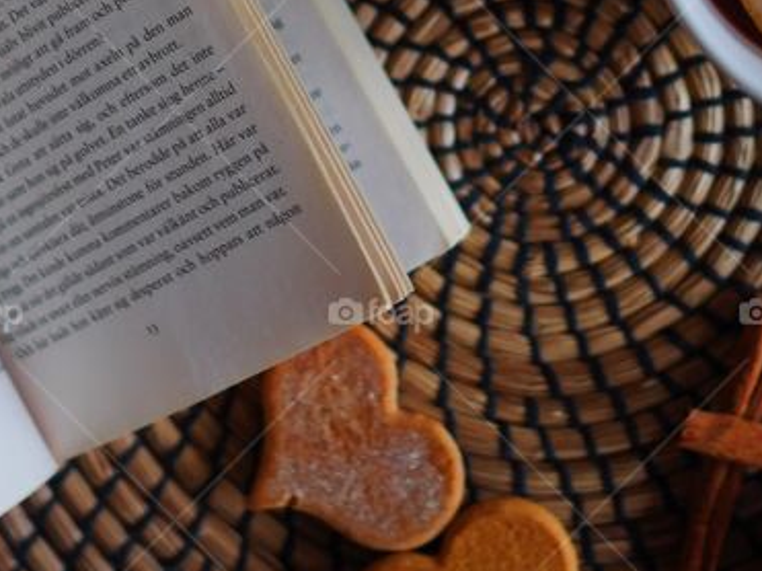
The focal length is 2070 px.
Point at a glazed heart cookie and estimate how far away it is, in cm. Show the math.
Pixel: (356, 446)
Endpoints: (280, 364), (436, 535)
Apparent size = √((436 − 280)² + (535 − 364)²) = 231 px
Real size ≈ 5.2 cm
Distance = focal length × real size ÷ apparent size = 2070 × 5.2 ÷ 231 = 46.6 cm
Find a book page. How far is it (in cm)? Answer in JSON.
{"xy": [35, 7], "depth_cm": 43.5}
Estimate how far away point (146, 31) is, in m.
0.43
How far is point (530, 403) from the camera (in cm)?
47.2
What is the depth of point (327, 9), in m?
0.46
